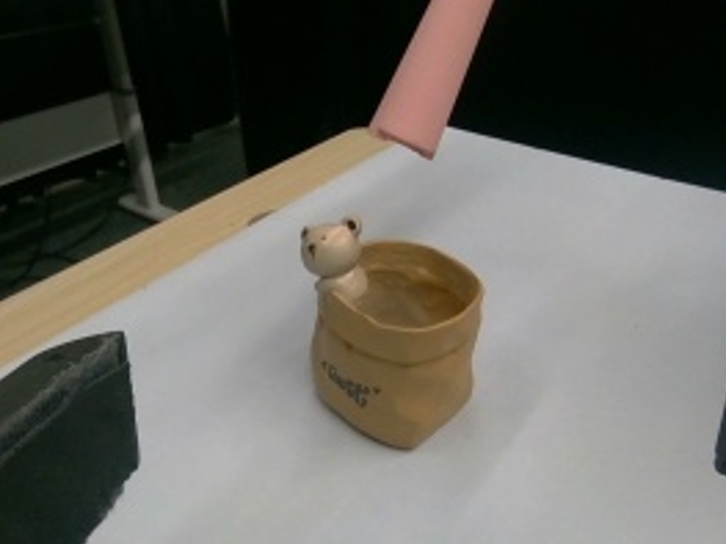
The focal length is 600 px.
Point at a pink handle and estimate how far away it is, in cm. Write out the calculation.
Location: (409, 117)
Edge pixels: (409, 49), (465, 72)
Size in the image = √((465 - 409)² + (72 - 49)²) = 61 px
Physical size ≈ 2.5 cm
Depth = focal length · physical size / size in the image = 600 · 2.5 / 61 = 24.6 cm
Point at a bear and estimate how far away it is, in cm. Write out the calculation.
Location: (329, 241)
Edge pixels: (305, 262), (357, 257)
Size in the image = √((357 - 305)² + (262 - 257)²) = 52 px
Physical size ≈ 2.3 cm
Depth = focal length · physical size / size in the image = 600 · 2.3 / 52 = 26.5 cm
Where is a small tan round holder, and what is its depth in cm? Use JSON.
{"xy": [396, 335], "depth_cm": 25.4}
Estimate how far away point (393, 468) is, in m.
0.292
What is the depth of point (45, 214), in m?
1.918
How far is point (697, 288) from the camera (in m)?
0.419
